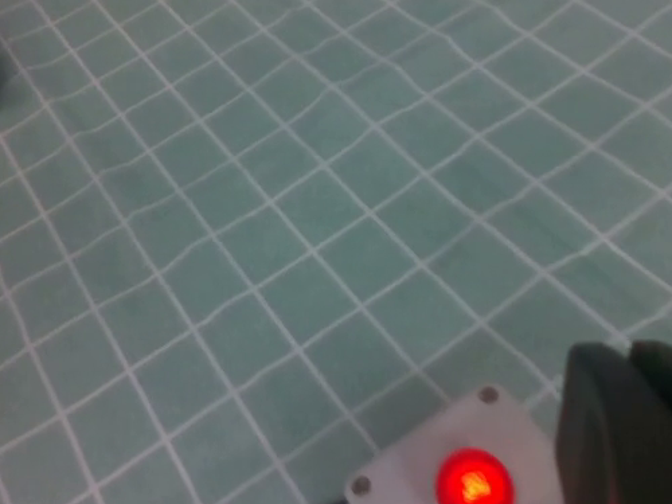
[request] What's the camera depth reading for the surface at (453, 312)? Report lengths in centimetres. Round it. Just the number.
[reply] 41
[request] What's the camera depth reading for the lit button @ (473, 487)? Report lengths in centimetres. Round it. Just the number.
[reply] 27
[request] What's the camera depth reading for the surface at (163, 468)? Report lengths in centimetres. Round it. Just the number.
[reply] 39
[request] What's the camera depth reading for the surface at (333, 383)? Report lengths in centimetres. Round it. Just the number.
[reply] 40
[request] What's the camera depth reading for the surface at (449, 409)? Report lengths in centimetres. Round it. Just the number.
[reply] 32
